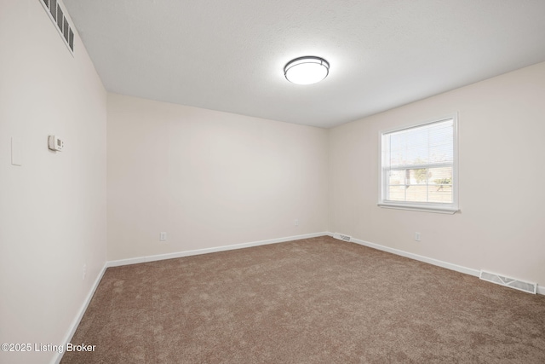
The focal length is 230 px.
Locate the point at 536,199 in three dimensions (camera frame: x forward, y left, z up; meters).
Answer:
(2.48, -2.90, -0.20)

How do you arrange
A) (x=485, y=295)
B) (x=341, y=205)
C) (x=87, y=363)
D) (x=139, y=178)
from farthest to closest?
(x=341, y=205) > (x=139, y=178) > (x=485, y=295) > (x=87, y=363)

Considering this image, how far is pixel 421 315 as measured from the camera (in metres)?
2.02

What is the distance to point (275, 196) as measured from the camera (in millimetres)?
4660

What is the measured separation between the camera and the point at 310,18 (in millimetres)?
1777

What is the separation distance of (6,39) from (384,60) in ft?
9.22

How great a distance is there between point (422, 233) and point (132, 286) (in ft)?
13.3

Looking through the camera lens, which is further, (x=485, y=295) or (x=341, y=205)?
(x=341, y=205)

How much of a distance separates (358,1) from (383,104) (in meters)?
2.39

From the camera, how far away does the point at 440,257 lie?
10.7 feet

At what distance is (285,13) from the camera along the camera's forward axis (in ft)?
5.67

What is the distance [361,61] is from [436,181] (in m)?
2.21

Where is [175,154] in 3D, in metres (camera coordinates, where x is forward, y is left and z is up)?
(3.67, 1.58, 0.44)

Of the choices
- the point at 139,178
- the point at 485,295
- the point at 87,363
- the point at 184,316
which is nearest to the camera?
the point at 87,363

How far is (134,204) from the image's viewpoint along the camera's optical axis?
11.1ft

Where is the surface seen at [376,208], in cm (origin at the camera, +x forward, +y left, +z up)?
(420, -194, -49)

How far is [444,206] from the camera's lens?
3260 mm

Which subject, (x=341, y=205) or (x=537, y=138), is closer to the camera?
(x=537, y=138)

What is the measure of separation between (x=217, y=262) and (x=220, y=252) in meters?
0.53

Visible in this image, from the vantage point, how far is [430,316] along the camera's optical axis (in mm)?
2010

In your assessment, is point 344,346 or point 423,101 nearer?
point 344,346

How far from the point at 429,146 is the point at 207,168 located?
142 inches

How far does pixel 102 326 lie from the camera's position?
185 centimetres
